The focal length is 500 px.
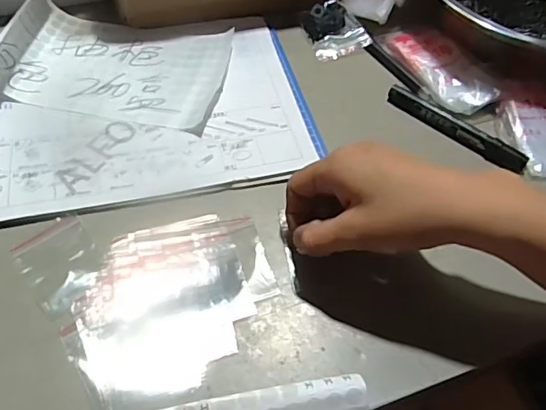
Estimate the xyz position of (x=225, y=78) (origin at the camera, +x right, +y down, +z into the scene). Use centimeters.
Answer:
(-4.4, -11.8, 46.3)

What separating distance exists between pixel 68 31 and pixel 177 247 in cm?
28.1

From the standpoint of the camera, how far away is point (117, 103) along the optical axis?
44.4 centimetres

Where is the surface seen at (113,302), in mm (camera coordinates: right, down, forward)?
(-103, 62, 326)

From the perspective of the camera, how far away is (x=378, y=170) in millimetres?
300

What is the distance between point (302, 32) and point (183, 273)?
0.307 m

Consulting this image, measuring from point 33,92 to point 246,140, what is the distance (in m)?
0.194

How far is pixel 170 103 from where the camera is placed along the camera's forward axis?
1.459ft

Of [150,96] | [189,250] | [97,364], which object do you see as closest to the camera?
[97,364]

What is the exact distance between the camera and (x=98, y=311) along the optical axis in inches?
12.74

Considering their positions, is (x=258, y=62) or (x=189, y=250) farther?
(x=258, y=62)

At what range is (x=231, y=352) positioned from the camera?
319 mm

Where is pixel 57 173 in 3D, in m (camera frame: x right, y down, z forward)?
(-0.168, -0.025, 0.393)

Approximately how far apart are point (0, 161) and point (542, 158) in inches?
17.65

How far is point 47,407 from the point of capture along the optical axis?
0.978 feet

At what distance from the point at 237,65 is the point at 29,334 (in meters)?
0.294

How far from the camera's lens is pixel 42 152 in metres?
0.405

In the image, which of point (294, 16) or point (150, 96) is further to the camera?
point (294, 16)

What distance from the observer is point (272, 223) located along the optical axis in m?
0.377

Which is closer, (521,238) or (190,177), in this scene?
(521,238)

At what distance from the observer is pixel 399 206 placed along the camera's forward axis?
292 mm

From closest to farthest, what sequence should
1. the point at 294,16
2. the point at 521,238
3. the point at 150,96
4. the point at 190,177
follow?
1. the point at 521,238
2. the point at 190,177
3. the point at 150,96
4. the point at 294,16

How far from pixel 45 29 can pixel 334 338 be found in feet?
1.298
